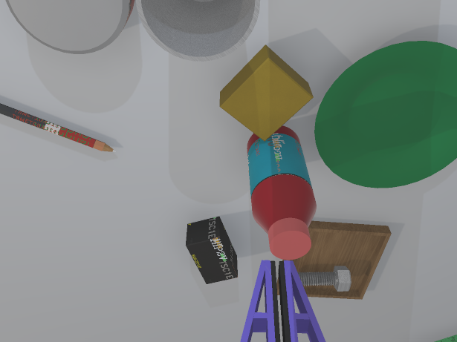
If the gripper moves 9.2 cm in the direction it points, is it still short of the bottle located at (282, 192), or not? (yes/no) Yes.
So is the plate located at (400, 114) left of the fingers, or right of them? Right.
How far forward of the tool tip is the plate located at (400, 114), along the tool axis, in centimeters? 26.7 cm.
side-to-side offset of the bolt located at (328, 278) from fingertips
Report lengths in centimeters. 9.0 cm right.
Are my finger tips less than 50 cm off from the can located at (71, 14)? (yes/no) Yes.
